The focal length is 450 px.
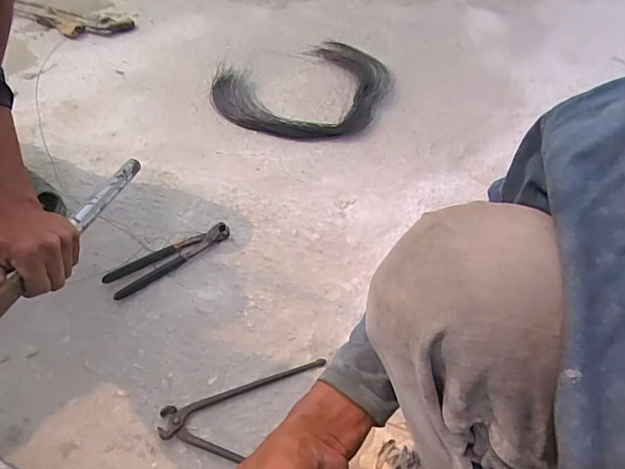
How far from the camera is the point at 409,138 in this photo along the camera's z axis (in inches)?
43.47

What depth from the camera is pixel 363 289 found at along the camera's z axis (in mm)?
787

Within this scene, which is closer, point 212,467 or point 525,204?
point 525,204

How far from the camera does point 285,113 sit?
3.839ft

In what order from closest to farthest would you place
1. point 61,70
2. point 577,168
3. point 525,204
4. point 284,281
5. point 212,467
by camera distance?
point 577,168, point 525,204, point 212,467, point 284,281, point 61,70

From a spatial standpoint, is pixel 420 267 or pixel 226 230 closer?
pixel 420 267

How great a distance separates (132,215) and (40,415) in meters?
0.38

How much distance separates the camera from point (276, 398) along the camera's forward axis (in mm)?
624

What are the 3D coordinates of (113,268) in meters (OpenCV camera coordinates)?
(-0.335, 0.057, 0.738)

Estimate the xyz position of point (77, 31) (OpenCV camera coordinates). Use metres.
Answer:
(-0.707, -0.610, 1.312)

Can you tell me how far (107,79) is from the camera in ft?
3.83

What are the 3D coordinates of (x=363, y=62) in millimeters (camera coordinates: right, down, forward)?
(146, -498, 1329)

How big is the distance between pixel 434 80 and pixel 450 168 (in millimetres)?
387

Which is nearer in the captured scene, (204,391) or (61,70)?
(204,391)

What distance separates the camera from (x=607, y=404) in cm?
20.8

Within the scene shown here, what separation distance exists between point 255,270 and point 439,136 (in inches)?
23.82

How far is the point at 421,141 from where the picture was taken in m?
1.10

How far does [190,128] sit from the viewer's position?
3.430 ft

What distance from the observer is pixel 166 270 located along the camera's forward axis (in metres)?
0.73

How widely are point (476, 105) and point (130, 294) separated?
3.403ft

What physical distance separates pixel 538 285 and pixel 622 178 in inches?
2.61

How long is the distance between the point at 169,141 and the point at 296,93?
401 mm

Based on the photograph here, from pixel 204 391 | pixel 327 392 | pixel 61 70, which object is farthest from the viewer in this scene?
pixel 61 70
